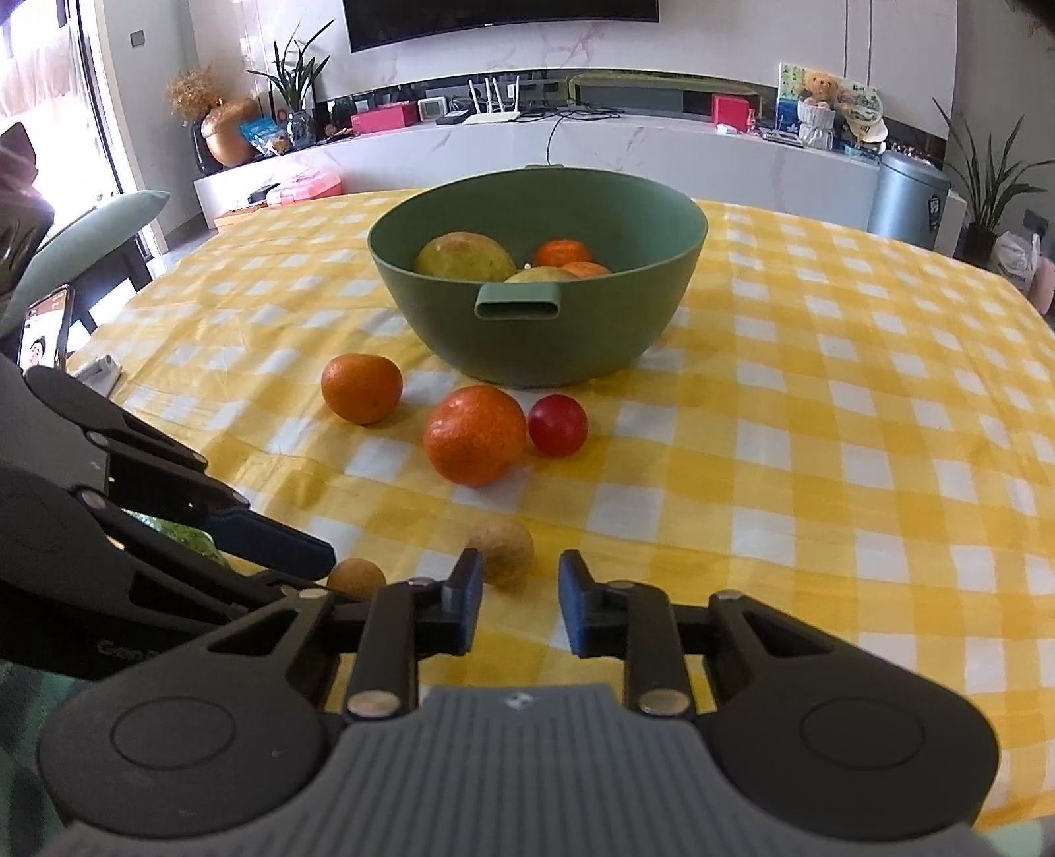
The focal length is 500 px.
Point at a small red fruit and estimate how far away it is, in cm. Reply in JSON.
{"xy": [558, 426], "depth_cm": 22.4}
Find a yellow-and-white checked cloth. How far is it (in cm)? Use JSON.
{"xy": [833, 438], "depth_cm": 22.9}
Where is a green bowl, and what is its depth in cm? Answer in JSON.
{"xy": [514, 334], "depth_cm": 22.0}
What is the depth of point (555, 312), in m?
0.188
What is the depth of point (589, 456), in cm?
23.5
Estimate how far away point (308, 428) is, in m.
0.263
